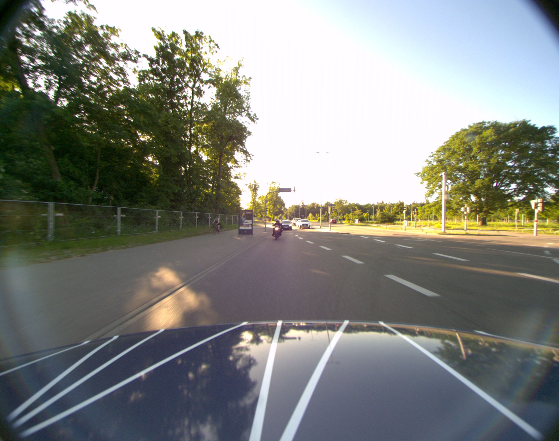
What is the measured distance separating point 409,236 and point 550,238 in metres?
11.2

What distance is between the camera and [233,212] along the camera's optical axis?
38698 mm

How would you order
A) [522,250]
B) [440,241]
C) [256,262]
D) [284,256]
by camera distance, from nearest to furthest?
[256,262] < [284,256] < [522,250] < [440,241]

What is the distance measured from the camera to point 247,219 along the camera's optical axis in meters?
18.6

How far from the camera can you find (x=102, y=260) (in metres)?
7.16

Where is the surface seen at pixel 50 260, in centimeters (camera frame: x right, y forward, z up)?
(-829, 707, -134)

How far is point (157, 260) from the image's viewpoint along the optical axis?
7.57 m

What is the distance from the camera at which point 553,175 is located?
28935 mm

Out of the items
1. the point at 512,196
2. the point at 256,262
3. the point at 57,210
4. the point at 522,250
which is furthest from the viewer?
the point at 512,196

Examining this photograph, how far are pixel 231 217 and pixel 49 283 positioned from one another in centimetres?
3340

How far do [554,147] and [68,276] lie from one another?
182 feet

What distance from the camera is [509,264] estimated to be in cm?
679

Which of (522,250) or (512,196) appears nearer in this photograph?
(522,250)

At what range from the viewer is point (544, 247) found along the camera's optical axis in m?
10.3

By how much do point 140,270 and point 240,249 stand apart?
5.23 metres

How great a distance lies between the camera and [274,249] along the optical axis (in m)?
10.8

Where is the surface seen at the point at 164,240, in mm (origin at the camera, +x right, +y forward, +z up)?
(-7464, 12597, -1158)

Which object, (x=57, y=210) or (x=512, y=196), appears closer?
(x=57, y=210)

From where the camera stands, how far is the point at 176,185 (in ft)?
72.0

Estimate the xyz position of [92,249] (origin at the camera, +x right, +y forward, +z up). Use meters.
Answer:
(-8.49, 8.86, -1.22)

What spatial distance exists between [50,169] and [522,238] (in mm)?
33119

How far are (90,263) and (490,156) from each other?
5195 centimetres

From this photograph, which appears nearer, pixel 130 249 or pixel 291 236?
pixel 130 249
